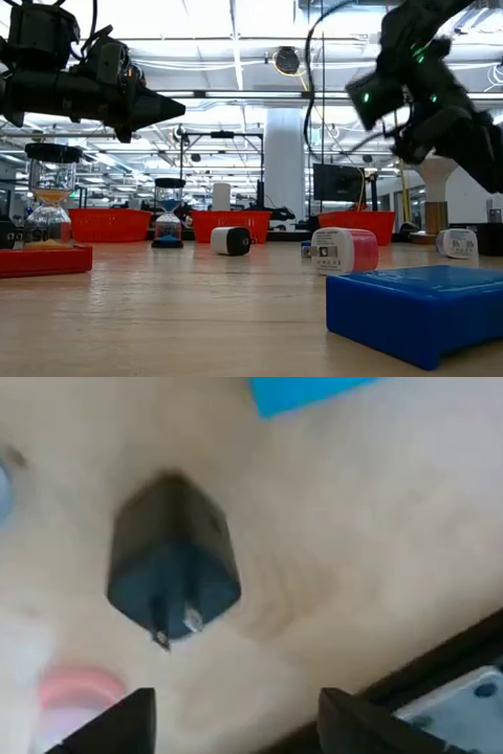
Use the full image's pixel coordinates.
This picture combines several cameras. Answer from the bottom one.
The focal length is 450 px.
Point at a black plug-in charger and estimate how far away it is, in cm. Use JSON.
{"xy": [170, 558], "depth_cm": 11.9}
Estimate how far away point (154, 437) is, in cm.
13.2
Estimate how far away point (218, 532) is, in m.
0.14
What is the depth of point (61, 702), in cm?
19.8
